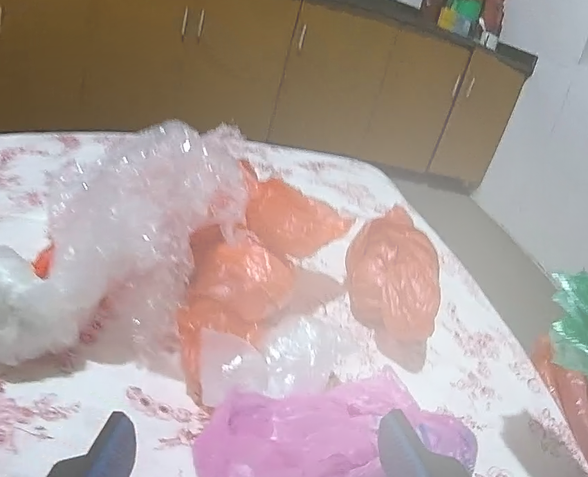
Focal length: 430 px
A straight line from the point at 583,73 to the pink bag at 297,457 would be 208.3 cm long.
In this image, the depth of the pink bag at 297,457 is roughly 11.5 cm.
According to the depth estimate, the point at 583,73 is 149.1 cm from the camera.
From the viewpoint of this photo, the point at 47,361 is 17.5 cm away.
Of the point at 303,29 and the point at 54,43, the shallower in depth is the point at 54,43.
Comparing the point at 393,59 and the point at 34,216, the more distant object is the point at 393,59.
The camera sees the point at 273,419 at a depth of 12.3 cm.
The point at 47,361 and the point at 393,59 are 178.0 cm apart.
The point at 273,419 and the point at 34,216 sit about 24.8 cm from each other.
